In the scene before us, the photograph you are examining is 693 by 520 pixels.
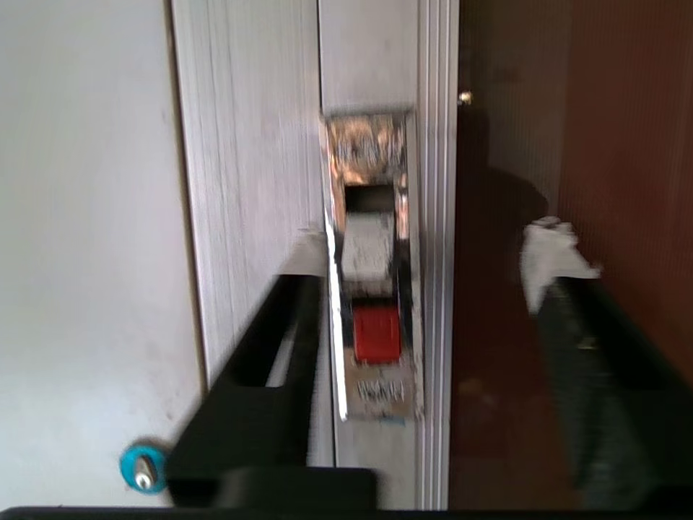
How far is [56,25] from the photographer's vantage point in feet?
1.161

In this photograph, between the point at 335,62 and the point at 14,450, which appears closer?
the point at 335,62

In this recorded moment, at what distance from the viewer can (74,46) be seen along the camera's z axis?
35.6cm

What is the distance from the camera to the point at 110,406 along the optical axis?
0.412 metres

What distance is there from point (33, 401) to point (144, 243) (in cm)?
18.0

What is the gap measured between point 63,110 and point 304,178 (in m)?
0.194

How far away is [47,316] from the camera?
1.323ft

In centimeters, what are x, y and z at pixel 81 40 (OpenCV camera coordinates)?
(-19.0, -15.9, 35.4)

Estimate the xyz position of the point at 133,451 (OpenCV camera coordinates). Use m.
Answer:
(-0.180, 0.164, 0.412)

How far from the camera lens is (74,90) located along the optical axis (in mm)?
362

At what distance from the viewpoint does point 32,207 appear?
1.261ft

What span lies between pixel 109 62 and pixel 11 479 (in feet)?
1.231

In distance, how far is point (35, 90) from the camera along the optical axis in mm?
366

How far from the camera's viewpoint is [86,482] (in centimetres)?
43.1

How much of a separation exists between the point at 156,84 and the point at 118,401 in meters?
0.259
